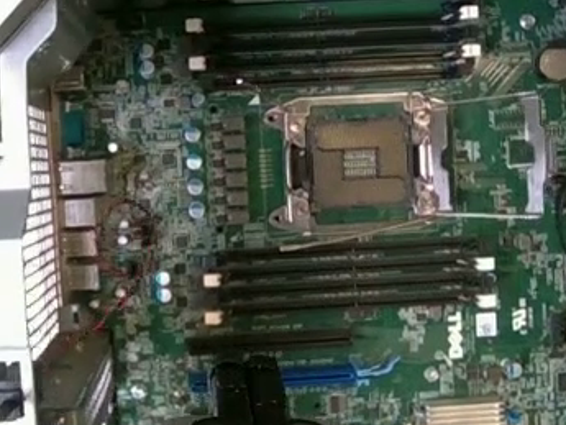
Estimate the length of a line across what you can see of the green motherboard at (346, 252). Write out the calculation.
Physical size ≈ 25.7 cm
Edges: (100, 261), (560, 245)
Size in pixels = √((560 - 100)² + (261 - 245)²) = 460 px
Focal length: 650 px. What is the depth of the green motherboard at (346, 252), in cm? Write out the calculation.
Distance = focal length × physical size / size in pixels = 650 × 25.7 / 460 = 36.3 cm
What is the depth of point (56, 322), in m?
0.321
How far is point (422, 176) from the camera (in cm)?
35.4
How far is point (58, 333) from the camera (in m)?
0.325
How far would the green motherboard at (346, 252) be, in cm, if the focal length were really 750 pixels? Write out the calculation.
Distance = focal length × physical size / size in pixels = 750 × 25.7 / 460 = 41.9 cm
